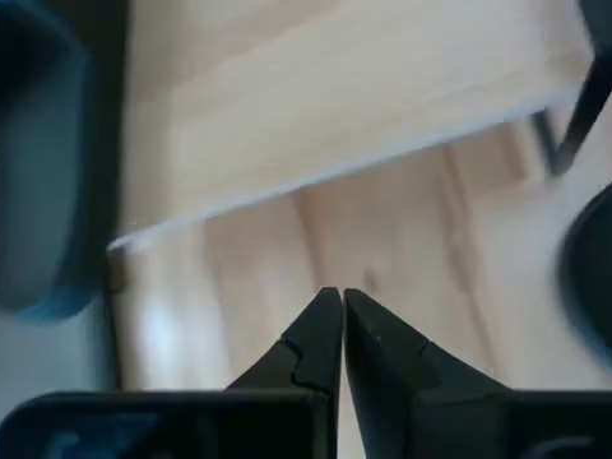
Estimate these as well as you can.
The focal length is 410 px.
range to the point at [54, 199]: 221 mm.
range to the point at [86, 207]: 211 mm.
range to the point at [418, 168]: 314 mm.
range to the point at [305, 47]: 198 mm.
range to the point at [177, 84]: 231 mm.
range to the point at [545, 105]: 154 mm.
